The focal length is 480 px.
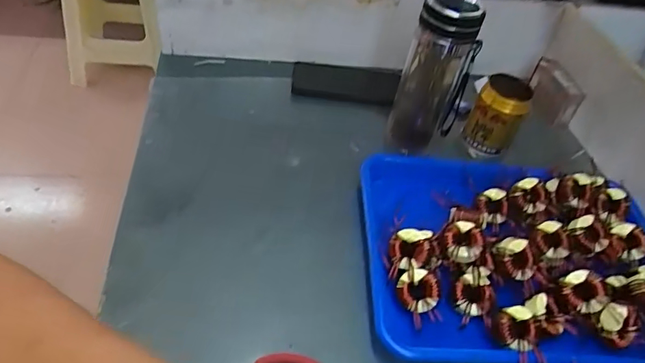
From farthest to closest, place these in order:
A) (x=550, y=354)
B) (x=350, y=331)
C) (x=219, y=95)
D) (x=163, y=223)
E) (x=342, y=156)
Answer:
(x=219, y=95), (x=342, y=156), (x=163, y=223), (x=350, y=331), (x=550, y=354)

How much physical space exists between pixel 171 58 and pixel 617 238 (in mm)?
629

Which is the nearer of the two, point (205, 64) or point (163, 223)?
point (163, 223)

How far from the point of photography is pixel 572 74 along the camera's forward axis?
2.349 ft

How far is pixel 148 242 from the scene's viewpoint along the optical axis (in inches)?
18.90

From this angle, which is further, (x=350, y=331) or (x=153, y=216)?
(x=153, y=216)

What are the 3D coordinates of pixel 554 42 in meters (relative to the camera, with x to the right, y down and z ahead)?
(0.361, -0.217, 0.752)

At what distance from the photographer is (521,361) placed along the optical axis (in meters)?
0.40

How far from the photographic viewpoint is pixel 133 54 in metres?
1.94

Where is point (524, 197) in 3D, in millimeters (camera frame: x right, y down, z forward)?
(221, 18, 530)

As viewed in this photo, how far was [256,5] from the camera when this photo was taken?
2.234 ft

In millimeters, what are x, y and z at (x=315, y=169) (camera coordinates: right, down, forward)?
(-9, -15, 618)

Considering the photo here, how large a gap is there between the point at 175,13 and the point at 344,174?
34.0 centimetres

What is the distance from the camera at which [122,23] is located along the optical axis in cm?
215.7

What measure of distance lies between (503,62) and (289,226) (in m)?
0.45

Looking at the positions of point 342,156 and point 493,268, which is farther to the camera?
point 342,156

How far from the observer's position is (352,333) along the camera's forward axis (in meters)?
0.46

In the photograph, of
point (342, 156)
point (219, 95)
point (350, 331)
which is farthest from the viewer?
point (219, 95)

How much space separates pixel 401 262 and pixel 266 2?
0.42 m

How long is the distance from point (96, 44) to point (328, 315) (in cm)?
186.4

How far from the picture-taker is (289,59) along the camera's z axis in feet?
2.48

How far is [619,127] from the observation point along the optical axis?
2.281 ft

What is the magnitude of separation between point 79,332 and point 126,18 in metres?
2.16
